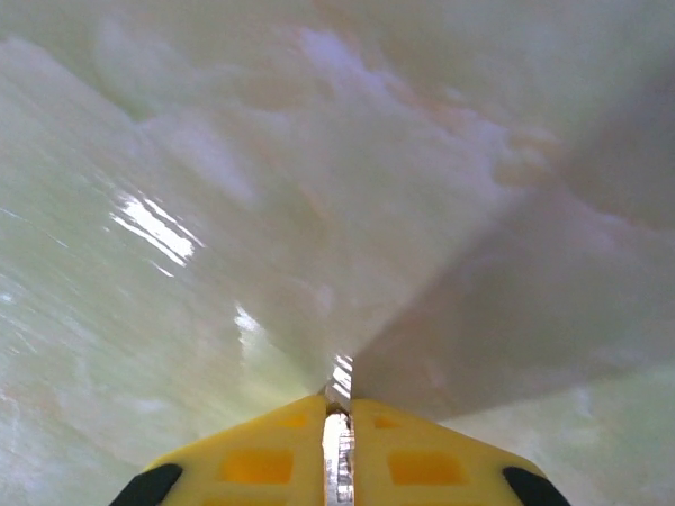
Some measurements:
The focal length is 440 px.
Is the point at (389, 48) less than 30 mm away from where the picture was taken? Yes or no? No
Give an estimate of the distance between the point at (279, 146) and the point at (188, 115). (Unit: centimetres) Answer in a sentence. The real-world distance between the point at (279, 146) and the point at (188, 115) is approximately 1.4 cm.
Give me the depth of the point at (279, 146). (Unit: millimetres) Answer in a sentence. The point at (279, 146) lies at roughly 67 mm from the camera.
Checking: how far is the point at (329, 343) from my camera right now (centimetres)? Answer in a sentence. From the viewpoint of this photo, the point at (329, 343) is 8.3 cm away.
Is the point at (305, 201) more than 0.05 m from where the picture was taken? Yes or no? Yes
